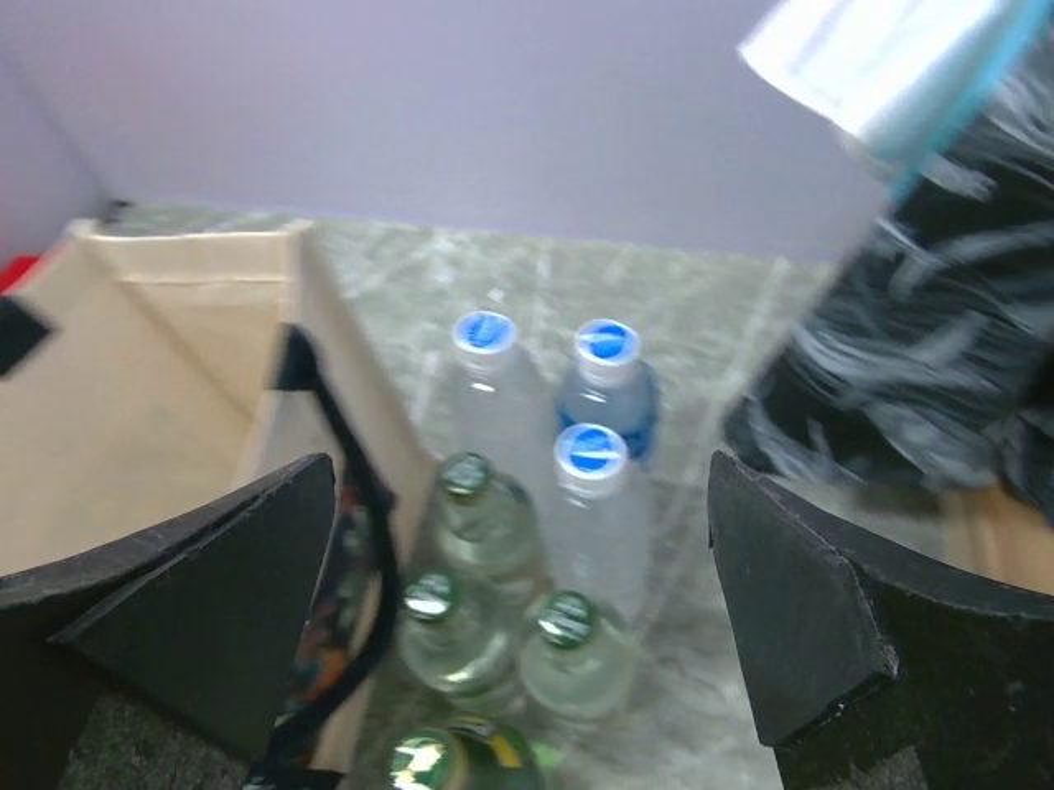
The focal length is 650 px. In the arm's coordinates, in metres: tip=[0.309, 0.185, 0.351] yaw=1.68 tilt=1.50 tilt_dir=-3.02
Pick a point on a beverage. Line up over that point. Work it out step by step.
Beverage: pixel (488, 535)
Going straight down, the gripper lands at: (582, 674)
Error right in the image ~ -0.052 m
Error up in the image ~ 0.077 m
Image right, in the arm's axes = (cos(yaw), sin(yaw)) = (cos(1.68), sin(1.68)) = (-0.109, 0.994)
Image up, in the arm's axes = (-sin(yaw), cos(yaw)) = (-0.994, -0.109)
Move = error right * image right + error up * image up = -0.052 * (-0.109, 0.994) + 0.077 * (-0.994, -0.109) = (-0.071, -0.060) m
New position = tip + move = (0.309, 0.185) + (-0.071, -0.060) = (0.238, 0.125) m
Length of the move = sqrt((-0.071)**2 + (-0.060)**2) = 0.093 m
Already lined up (within 0.02 m)? 0.093 >= 0.02, so no
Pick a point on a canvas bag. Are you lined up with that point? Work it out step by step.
Canvas bag: pixel (149, 349)
Going straight down, the gripper lands at: (582, 674)
Error right in the image ~ -0.262 m
Error up in the image ~ 0.181 m
Image right, in the arm's axes = (cos(yaw), sin(yaw)) = (cos(1.68), sin(1.68)) = (-0.109, 0.994)
Image up, in the arm's axes = (-sin(yaw), cos(yaw)) = (-0.994, -0.109)
Move = error right * image right + error up * image up = -0.262 * (-0.109, 0.994) + 0.181 * (-0.994, -0.109) = (-0.151, -0.280) m
New position = tip + move = (0.309, 0.185) + (-0.151, -0.280) = (0.158, -0.095) m
Length of the move = sqrt((-0.151)**2 + (-0.280)**2) = 0.318 m
Lined up (within 0.02 m)? 0.318 >= 0.02, so no
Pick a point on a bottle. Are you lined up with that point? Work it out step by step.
Bottle: pixel (610, 387)
Going straight down, the gripper lands at: (582, 674)
Error right in the image ~ 0.023 m
Error up in the image ~ 0.134 m
Image right, in the arm's axes = (cos(yaw), sin(yaw)) = (cos(1.68), sin(1.68)) = (-0.109, 0.994)
Image up, in the arm's axes = (-sin(yaw), cos(yaw)) = (-0.994, -0.109)
Move = error right * image right + error up * image up = 0.023 * (-0.109, 0.994) + 0.134 * (-0.994, -0.109) = (-0.136, 0.008) m
New position = tip + move = (0.309, 0.185) + (-0.136, 0.008) = (0.173, 0.193) m
Length of the move = sqrt((-0.136)**2 + 0.008**2) = 0.136 m
Lined up (within 0.02 m)? 0.136 >= 0.02, so no
